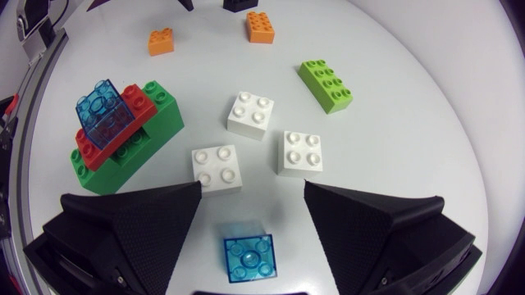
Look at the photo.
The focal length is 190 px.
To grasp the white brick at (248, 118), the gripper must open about 3.0 centimeters.
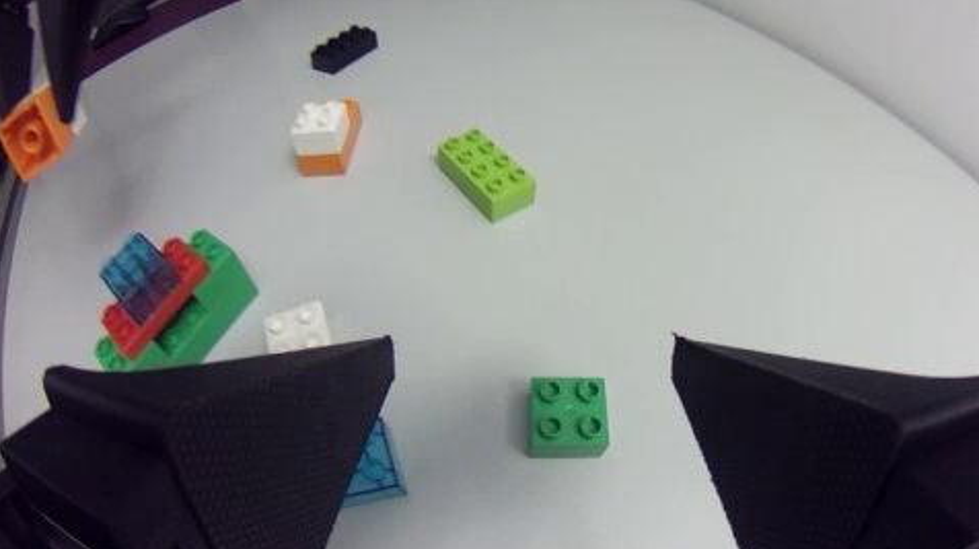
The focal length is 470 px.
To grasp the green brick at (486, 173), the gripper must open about 3.3 centimeters.
